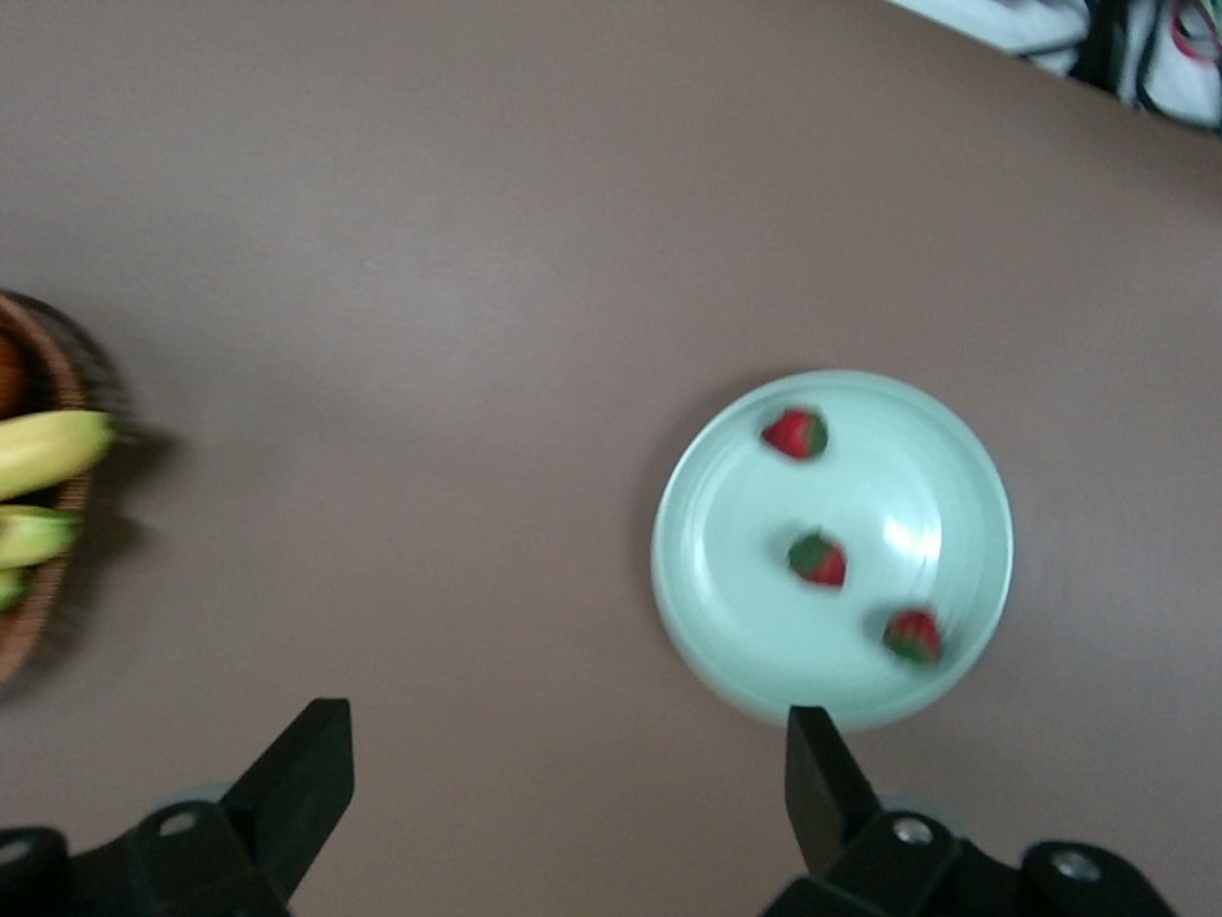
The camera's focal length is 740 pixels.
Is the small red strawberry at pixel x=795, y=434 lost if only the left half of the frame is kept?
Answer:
yes
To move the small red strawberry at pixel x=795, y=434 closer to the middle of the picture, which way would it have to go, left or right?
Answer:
left
